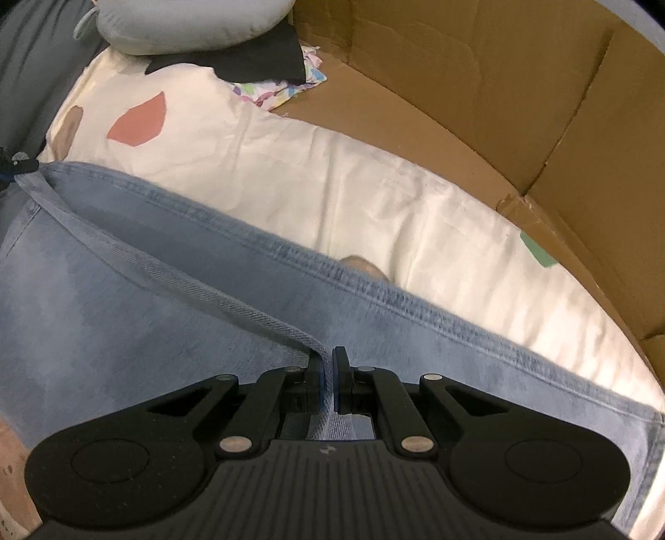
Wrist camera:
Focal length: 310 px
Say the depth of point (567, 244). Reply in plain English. Point (567, 244) lies at roughly 25.1 centimeters from the camera.
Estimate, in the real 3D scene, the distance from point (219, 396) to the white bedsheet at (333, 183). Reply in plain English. The Euclidean distance from point (219, 396) to the white bedsheet at (333, 183) measures 21.8 centimeters.
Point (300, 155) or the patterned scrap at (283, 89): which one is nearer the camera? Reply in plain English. Of point (300, 155) and the patterned scrap at (283, 89), the lower depth value goes to point (300, 155).
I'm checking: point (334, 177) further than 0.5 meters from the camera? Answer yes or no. no
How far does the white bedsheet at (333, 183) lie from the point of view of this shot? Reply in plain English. The range from the camera to the white bedsheet at (333, 183) is 25.6 centimeters.
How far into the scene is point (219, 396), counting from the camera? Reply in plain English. From the viewpoint of this photo, point (219, 396) is 7.5 centimeters away.
